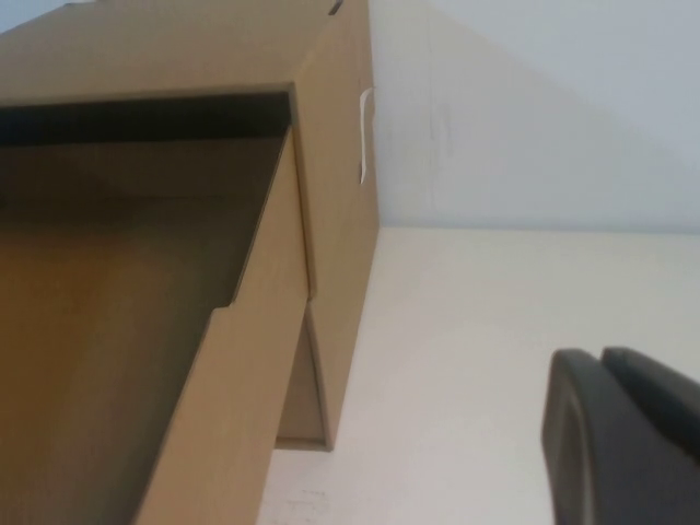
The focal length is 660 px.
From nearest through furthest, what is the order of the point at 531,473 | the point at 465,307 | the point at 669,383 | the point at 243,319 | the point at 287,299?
1. the point at 669,383
2. the point at 243,319
3. the point at 287,299
4. the point at 531,473
5. the point at 465,307

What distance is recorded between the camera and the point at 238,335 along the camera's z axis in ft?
0.97

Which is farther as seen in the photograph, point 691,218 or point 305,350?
point 691,218

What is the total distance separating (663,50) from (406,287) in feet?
1.11

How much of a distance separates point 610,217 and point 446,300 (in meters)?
0.24

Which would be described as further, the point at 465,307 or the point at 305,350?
the point at 465,307

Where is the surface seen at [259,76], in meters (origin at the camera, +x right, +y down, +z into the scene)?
(-0.046, -0.110, 0.374)

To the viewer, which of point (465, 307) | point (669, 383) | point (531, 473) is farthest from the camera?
point (465, 307)

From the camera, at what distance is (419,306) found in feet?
2.13

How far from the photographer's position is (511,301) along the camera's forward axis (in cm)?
64.2

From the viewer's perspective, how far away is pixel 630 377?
0.10 meters

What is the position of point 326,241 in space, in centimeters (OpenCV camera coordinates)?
(-1.0, -2.0, 46.2)

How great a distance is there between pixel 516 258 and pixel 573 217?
10.4 cm

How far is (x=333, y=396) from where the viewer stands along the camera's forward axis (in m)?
0.51

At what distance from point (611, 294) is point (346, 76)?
327mm

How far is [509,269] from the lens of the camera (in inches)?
27.11

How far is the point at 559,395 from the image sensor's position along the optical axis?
109 mm

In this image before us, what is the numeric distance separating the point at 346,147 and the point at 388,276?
20.5 centimetres

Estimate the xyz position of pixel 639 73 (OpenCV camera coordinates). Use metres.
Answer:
(0.296, -0.195, 0.663)

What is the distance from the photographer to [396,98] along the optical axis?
71.3cm

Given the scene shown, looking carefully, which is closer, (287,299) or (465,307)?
(287,299)

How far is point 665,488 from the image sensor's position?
0.234ft

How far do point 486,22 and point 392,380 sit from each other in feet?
1.20
